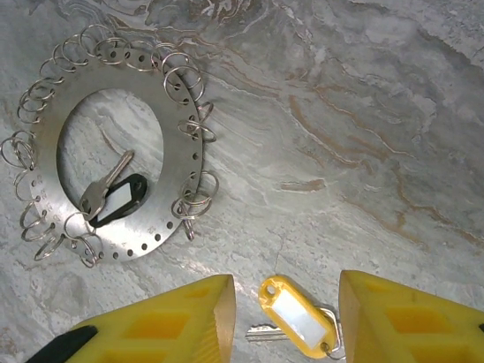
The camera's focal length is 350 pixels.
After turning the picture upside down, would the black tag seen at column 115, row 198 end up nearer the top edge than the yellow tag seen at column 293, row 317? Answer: No.
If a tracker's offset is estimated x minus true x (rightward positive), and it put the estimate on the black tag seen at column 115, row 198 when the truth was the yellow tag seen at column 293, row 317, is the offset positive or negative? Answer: Negative.
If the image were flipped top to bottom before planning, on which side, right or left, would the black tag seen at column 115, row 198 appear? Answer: Left.
